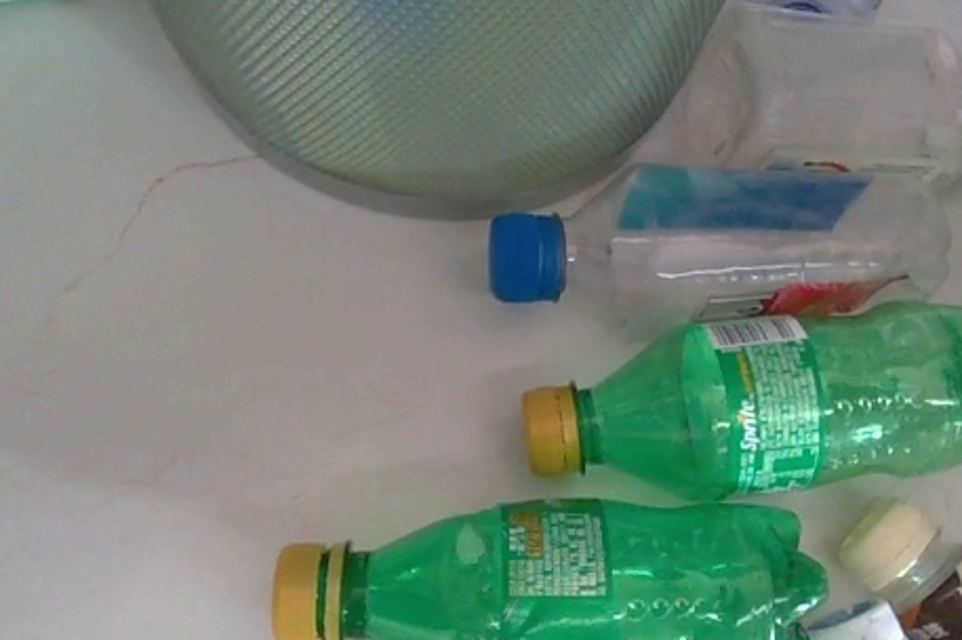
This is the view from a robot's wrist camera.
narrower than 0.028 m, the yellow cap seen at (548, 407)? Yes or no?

Yes

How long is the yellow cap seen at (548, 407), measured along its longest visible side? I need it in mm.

29 mm

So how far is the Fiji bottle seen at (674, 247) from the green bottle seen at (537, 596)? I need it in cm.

12.3 cm

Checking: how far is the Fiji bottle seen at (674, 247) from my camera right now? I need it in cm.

27.3 cm

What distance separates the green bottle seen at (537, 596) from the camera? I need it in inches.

8.9 in

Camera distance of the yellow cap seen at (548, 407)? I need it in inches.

10.7 in

